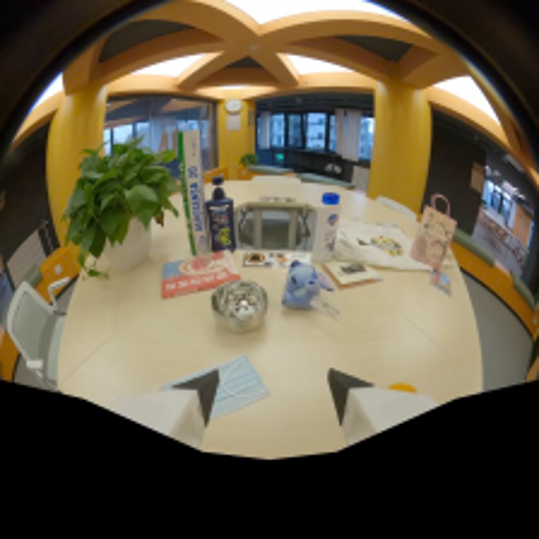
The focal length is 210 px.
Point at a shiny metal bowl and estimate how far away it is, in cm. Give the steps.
Pixel: (239, 306)
Edges: (212, 305), (265, 305)
Size in pixels = 265 - 212 = 53 px
True size ≈ 10.6 cm
Distance = focal length * true size / size in pixels = 210 * 10.6 / 53 = 42.0 cm
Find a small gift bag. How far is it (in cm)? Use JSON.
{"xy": [436, 229], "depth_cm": 57.6}
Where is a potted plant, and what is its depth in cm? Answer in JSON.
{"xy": [114, 198], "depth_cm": 35.6}
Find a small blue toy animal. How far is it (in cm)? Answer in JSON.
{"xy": [304, 282], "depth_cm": 42.4}
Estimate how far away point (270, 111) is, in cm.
465.8
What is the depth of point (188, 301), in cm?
46.8
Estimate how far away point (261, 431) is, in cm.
24.6
